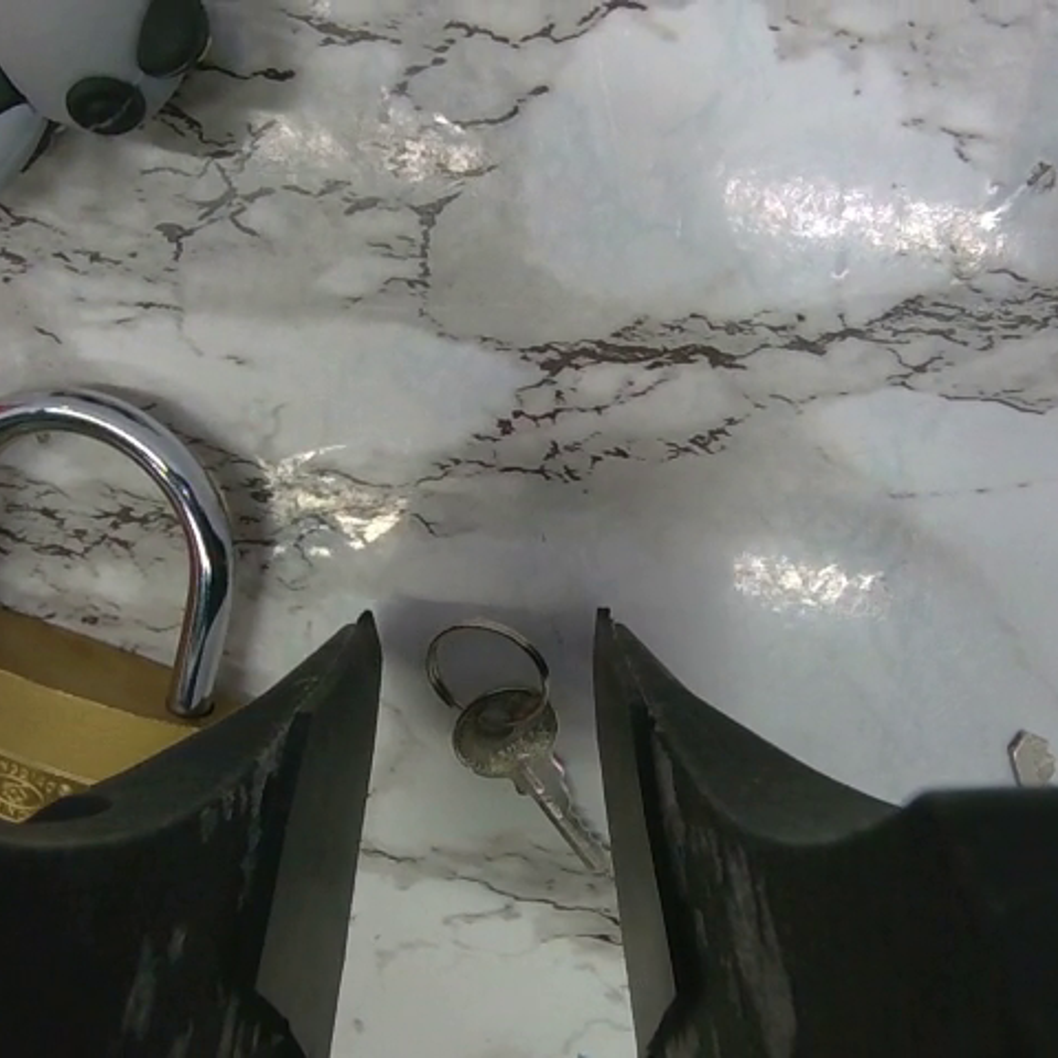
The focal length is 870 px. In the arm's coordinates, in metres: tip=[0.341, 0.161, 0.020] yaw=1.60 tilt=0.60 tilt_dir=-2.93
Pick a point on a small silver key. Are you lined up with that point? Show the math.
Small silver key: pixel (519, 739)
Where the gripper would land if lowered straight down: (489, 634)
Offset right in the picture ≈ 0.004 m
Offset up in the picture ≈ -0.021 m
Picture right, in the arm's axes = (cos(yaw), sin(yaw)) = (cos(1.60), sin(1.60)) = (-0.029, 1.000)
Picture up, in the arm's axes = (-sin(yaw), cos(yaw)) = (-1.000, -0.029)
Move = offset right · picture right + offset up · picture up = 0.004 · (-0.029, 1.000) + (-0.021) · (-1.000, -0.029) = (0.021, 0.005) m
Target = tip + move = (0.341, 0.161) + (0.021, 0.005) = (0.362, 0.166) m
Length of the move = √(0.021² + 0.005²) = 0.022 m
Lined up (within 0.02 m)? 0.022 ≥ 0.02, so no
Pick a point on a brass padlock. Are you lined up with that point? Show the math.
Brass padlock: pixel (14, 710)
Where the gripper would land if lowered straight down: (489, 634)
Offset right in the picture ≈ -0.082 m
Offset up in the picture ≈ -0.011 m
Picture right, in the arm's axes = (cos(yaw), sin(yaw)) = (cos(1.60), sin(1.60)) = (-0.029, 1.000)
Picture up, in the arm's axes = (-sin(yaw), cos(yaw)) = (-1.000, -0.029)
Move = offset right · picture right + offset up · picture up = -0.082 · (-0.029, 1.000) + (-0.011) · (-1.000, -0.029) = (0.013, -0.082) m
Target = tip + move = (0.341, 0.161) + (0.013, -0.082) = (0.354, 0.079) m
Length of the move = √(0.013² + (-0.082)²) = 0.083 m
Lined up (within 0.02 m)? 0.083 ≥ 0.02, so no
